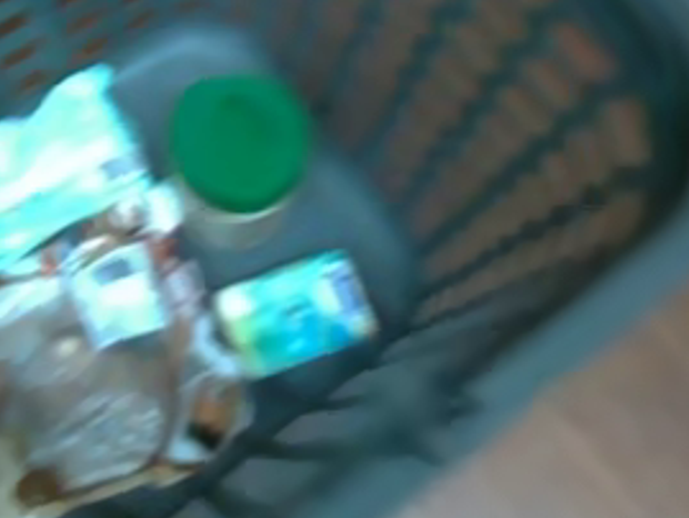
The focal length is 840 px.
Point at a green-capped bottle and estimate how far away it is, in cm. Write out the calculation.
Position in the image: (242, 137)
Edges: (172, 161), (308, 161)
Size in pixels = 308 − 172 = 136 px
Physical size ≈ 6.5 cm
Distance from the camera = focal length × physical size / size in pixels = 840 × 6.5 / 136 = 40.1 cm
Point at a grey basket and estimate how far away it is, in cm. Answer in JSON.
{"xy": [626, 34], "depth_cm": 28.2}
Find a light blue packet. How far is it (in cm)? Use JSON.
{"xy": [11, 173], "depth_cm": 43.1}
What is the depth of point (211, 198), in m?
0.401
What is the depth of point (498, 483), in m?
0.515
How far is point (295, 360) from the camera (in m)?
0.446
